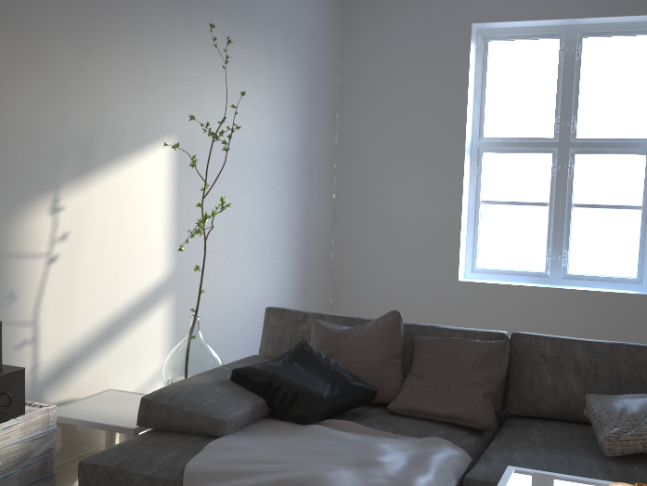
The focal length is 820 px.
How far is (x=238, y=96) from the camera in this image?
4505 mm

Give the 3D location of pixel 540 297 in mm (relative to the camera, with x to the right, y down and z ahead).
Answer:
(1430, 362, 5441)

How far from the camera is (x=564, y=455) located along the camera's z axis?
268cm

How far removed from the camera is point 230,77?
4.41 meters

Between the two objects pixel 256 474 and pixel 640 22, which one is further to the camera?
pixel 640 22

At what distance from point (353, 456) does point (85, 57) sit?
1.90 metres

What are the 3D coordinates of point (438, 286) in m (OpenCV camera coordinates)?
(0.79, 0.30, 5.69)

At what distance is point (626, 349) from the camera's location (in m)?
3.13

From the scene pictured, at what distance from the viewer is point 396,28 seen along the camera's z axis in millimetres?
5716

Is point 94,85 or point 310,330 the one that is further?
point 310,330

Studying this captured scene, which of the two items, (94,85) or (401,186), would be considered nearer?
(94,85)

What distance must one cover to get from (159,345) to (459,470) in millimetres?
1784

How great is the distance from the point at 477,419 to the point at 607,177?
3026 mm

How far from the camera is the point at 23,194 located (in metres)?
3.00

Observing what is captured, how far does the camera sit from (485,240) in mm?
5808

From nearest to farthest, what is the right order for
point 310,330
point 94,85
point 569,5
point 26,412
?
point 26,412, point 94,85, point 310,330, point 569,5

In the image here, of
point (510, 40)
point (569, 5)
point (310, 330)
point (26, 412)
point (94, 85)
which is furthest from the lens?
point (510, 40)

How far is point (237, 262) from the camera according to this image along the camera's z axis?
459 cm

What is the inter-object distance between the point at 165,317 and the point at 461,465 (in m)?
1.81

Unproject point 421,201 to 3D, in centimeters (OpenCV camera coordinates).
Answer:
(68, -29, 570)

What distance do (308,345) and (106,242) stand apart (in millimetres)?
976

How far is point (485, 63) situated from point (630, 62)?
3.07ft

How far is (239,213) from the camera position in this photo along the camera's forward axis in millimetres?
4594
